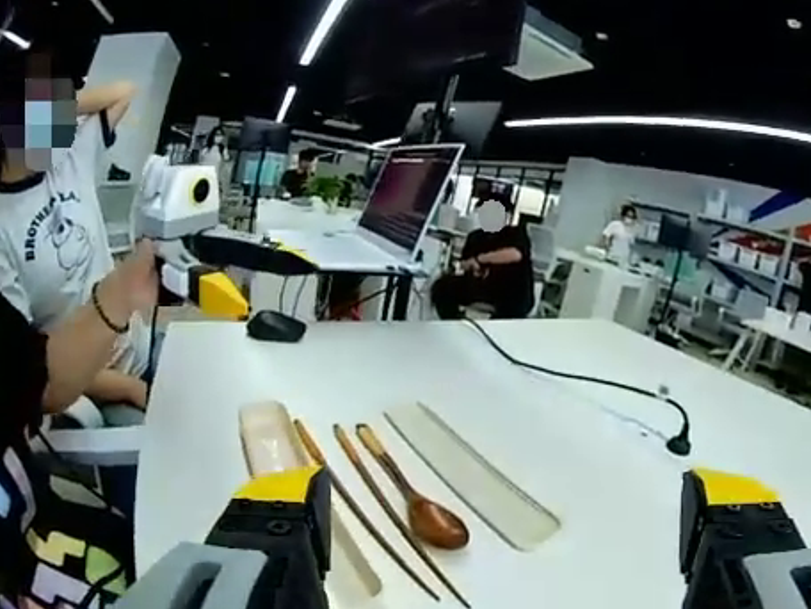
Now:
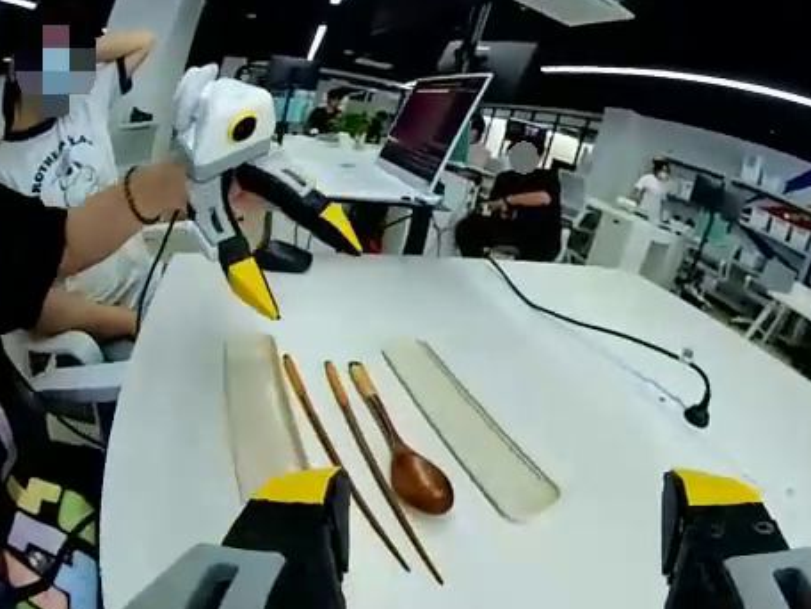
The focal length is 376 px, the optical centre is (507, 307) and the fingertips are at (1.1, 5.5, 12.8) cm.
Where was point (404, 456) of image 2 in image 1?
[420, 504]
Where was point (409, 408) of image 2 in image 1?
[417, 463]
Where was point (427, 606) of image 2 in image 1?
out of view
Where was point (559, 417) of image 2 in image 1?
[551, 459]
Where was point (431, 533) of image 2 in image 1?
[452, 566]
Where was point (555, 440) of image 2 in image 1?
[551, 479]
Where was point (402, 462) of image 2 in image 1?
[419, 508]
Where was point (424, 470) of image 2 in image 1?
[439, 514]
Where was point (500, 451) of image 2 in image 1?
[502, 492]
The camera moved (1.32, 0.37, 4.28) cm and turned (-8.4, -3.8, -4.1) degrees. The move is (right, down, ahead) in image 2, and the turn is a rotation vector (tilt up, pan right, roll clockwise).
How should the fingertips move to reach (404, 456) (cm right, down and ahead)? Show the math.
Match in image 1: (420, 504)
Lens distortion: too large to triangulate
Estimated depth ≈ 25.7 cm
Right of the camera ≈ -7.6 cm
Down from the camera ≈ 11.1 cm
Offset = (right, down, depth) − fingertips = (-7.6, 11.1, 25.7) − (1.1, 5.5, 12.8) = (-8.7, 5.6, 12.9) cm
Would the fingertips close on that exact spot? no
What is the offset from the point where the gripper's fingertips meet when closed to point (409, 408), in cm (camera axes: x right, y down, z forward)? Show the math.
Match in image 1: (417, 463)
Lens distortion: too large to triangulate
Estimated depth ≈ 32.5 cm
Right of the camera ≈ -8.8 cm
Down from the camera ≈ 9.2 cm
Offset = (right, down, depth) − fingertips = (-8.8, 9.2, 32.5) − (1.1, 5.5, 12.8) = (-9.9, 3.7, 19.7) cm
Would the fingertips close on that exact spot? no
